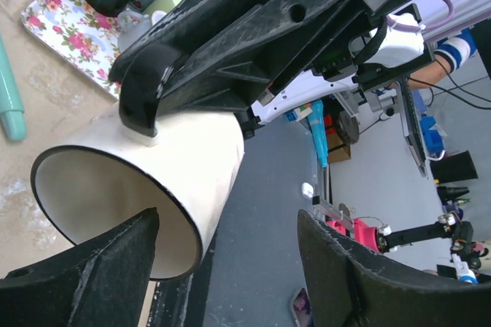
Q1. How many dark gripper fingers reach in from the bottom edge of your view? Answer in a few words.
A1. Two fingers

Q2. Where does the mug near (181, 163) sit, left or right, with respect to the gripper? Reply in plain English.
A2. Left.

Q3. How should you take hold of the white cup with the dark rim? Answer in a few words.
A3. Gently, without squeezing too hard

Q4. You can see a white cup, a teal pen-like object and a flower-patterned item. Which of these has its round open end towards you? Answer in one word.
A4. Cup

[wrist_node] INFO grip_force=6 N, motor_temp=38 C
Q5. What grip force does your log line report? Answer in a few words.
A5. 6 N

